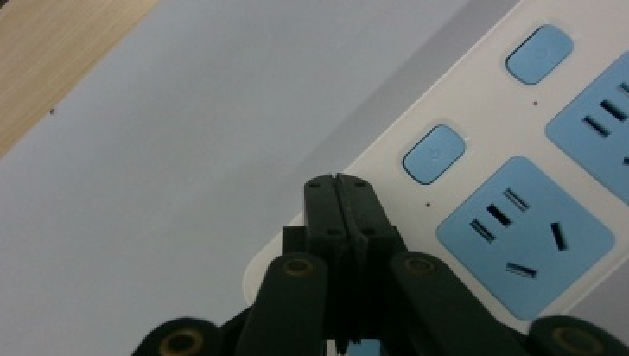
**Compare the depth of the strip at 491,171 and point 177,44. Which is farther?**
Farther: point 177,44

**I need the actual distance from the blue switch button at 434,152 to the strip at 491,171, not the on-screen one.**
I'd say 1.7 centimeters.

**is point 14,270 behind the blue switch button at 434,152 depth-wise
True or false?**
True.

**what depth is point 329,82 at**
Somewhere near 15.4 centimeters.

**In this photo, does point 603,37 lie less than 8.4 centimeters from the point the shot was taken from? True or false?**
False.

